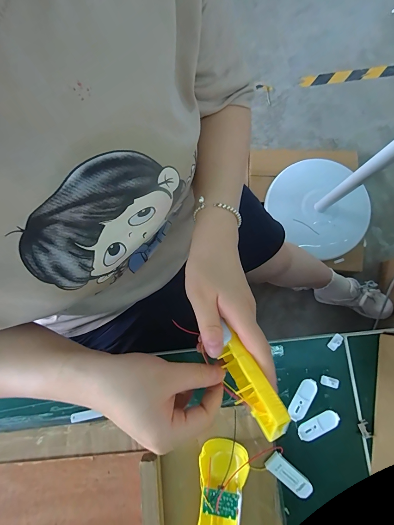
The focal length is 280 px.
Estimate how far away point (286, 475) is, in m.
0.31
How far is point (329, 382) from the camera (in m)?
0.33
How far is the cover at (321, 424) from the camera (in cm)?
32.4
